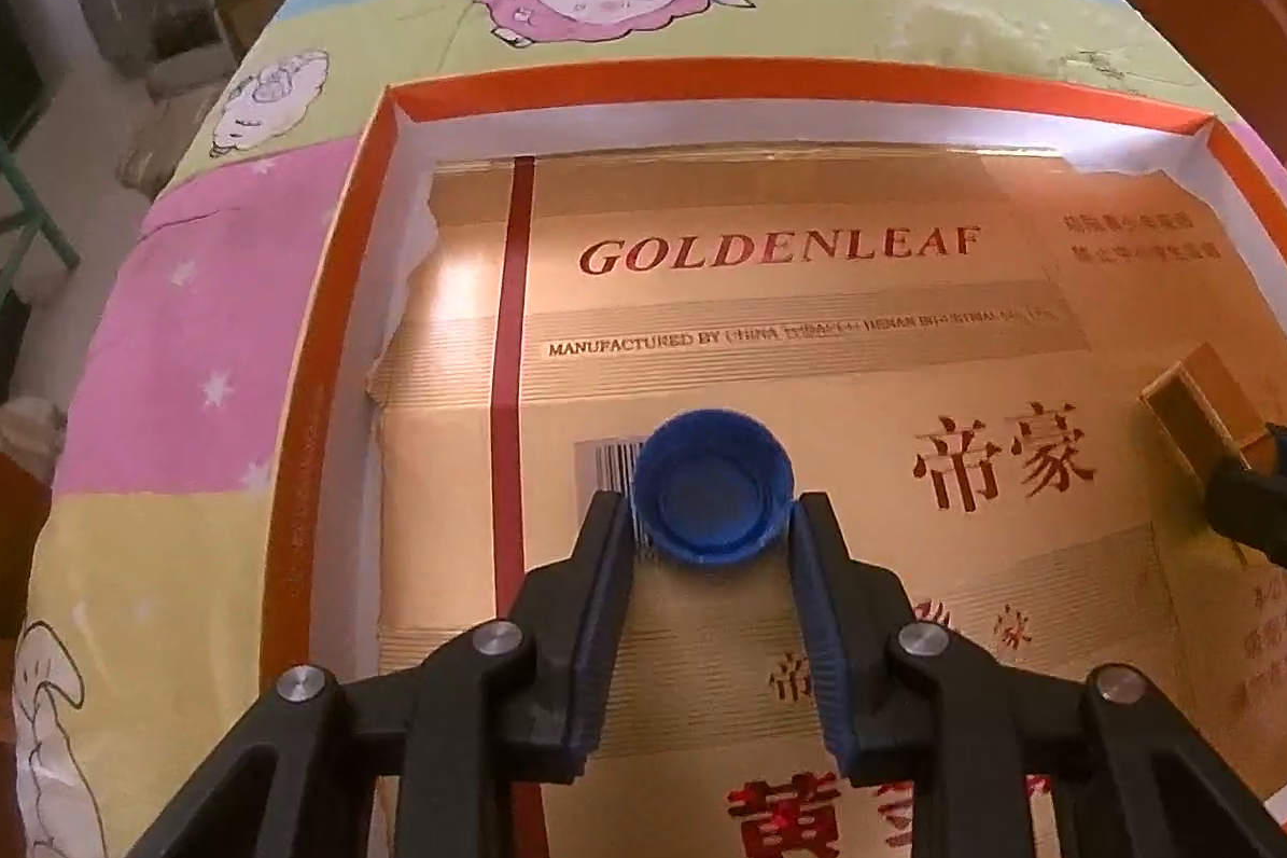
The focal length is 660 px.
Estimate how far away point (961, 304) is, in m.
0.17
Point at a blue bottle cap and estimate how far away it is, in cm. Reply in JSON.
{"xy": [713, 482], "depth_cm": 12.1}
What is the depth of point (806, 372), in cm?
15.2
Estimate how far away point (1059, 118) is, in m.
0.20
